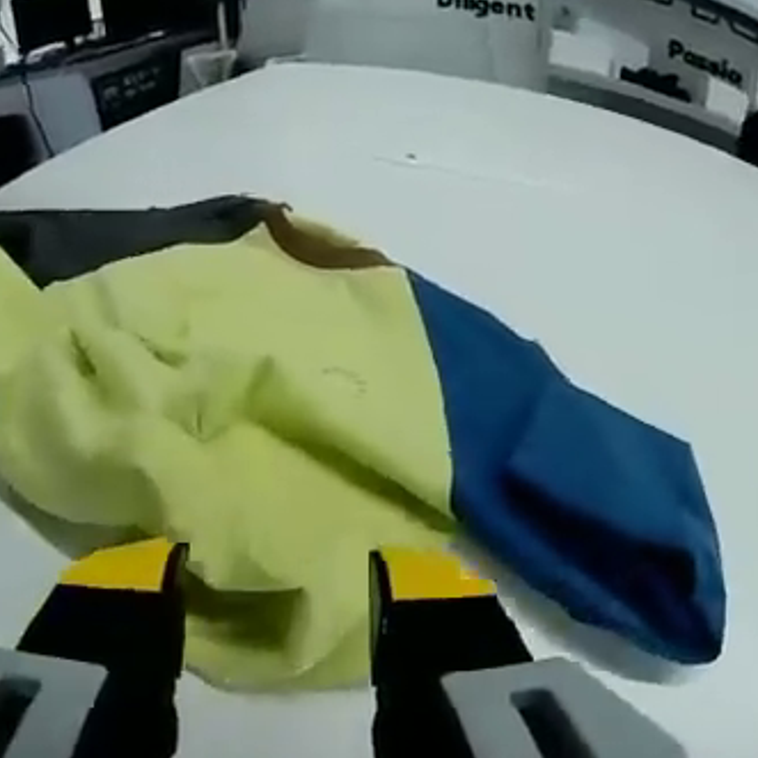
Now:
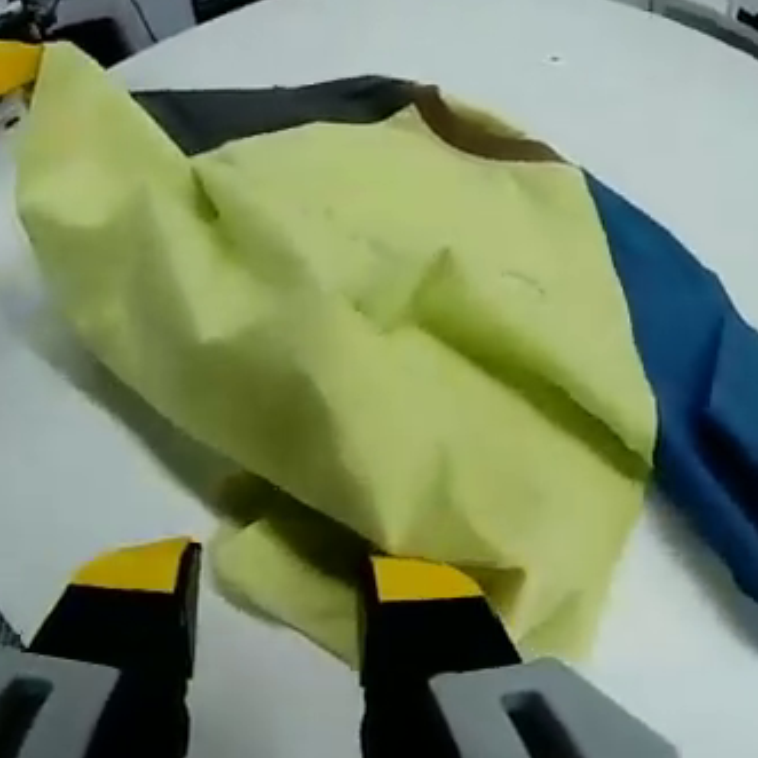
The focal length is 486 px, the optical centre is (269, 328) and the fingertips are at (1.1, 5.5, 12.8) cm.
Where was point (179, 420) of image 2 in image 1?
[59, 514]
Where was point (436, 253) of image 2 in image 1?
[260, 360]
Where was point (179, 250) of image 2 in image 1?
[55, 368]
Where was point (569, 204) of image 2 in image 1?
[393, 303]
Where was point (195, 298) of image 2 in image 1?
[68, 410]
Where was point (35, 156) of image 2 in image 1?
out of view
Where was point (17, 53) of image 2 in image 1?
out of view
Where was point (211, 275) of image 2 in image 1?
[78, 387]
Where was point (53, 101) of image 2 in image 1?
out of view
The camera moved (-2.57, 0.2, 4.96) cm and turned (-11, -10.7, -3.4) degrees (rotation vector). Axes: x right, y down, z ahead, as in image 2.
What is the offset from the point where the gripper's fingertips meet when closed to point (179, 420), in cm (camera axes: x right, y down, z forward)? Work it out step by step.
Match in image 1: (59, 514)
Lens distortion: too large to triangulate
Estimated depth ≈ 16.1 cm
Right of the camera = (x - centre x) × depth / focal length = (179 - 269) × 16.1 / 486 = -3.0 cm
Down from the camera = (y - centre y) × depth / focal length = (420 - 328) × 16.1 / 486 = 3.0 cm
Offset = (right, down, depth) - fingertips = (-3.0, 3.0, 16.1) - (1.1, 5.5, 12.8) = (-4.1, -2.5, 3.3) cm
If I closed now, would that point be between the fingertips? no
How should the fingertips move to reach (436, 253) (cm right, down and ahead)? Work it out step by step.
Match in image 1: (260, 360)
Lens distortion: too large to triangulate
Estimated depth ≈ 18.2 cm
Right of the camera ≈ 6.6 cm
Down from the camera ≈ -3.0 cm
Offset = (right, down, depth) - fingertips = (6.6, -3.0, 18.2) - (1.1, 5.5, 12.8) = (5.5, -8.5, 5.4) cm
If I closed now, would that point be between the fingertips? no
